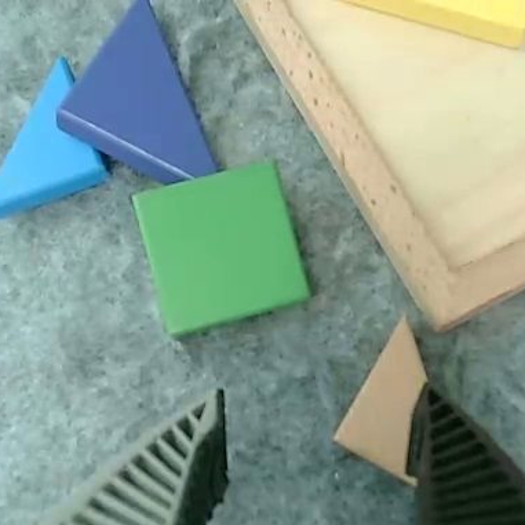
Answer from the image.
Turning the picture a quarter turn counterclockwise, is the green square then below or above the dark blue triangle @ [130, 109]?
above
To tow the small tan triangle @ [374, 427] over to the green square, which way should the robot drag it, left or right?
left
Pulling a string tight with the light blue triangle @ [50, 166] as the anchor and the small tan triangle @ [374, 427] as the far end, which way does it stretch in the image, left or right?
right
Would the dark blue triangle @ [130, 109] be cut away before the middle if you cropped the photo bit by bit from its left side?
yes
